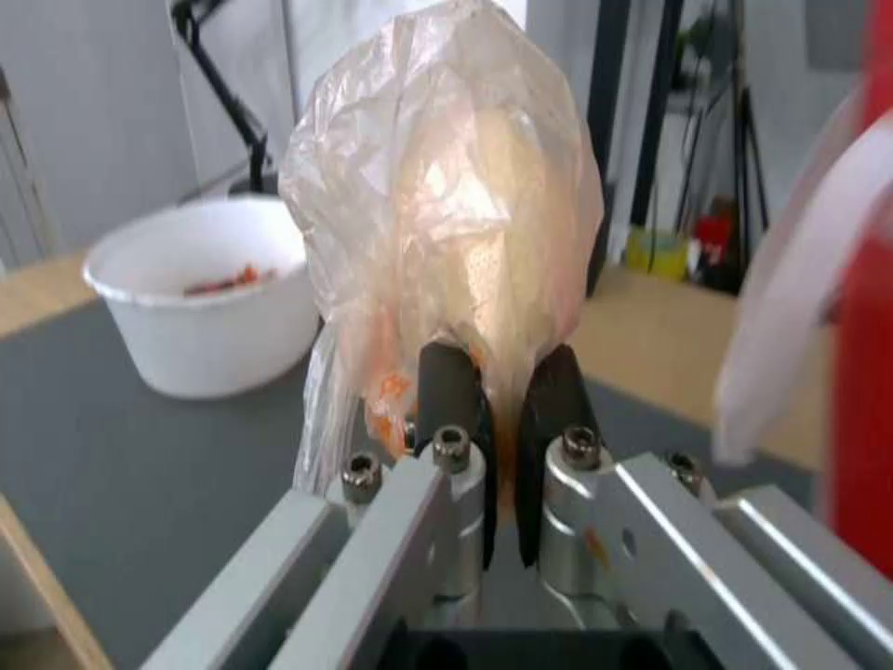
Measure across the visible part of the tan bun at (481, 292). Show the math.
True size ≈ 4.1 cm
Edge pixels: (400, 295), (557, 291)
Size in pixels = √((557 - 400)² + (295 - 291)²) = 157 px
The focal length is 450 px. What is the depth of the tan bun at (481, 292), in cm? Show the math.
Distance from the camera = focal length × true size / size in pixels = 450 × 4.1 / 157 = 11.8 cm
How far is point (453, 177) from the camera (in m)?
0.11
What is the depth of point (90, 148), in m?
0.96
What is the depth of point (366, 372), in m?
0.14
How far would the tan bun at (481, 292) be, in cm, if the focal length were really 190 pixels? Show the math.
Distance from the camera = focal length × true size / size in pixels = 190 × 4.1 / 157 = 5.0 cm
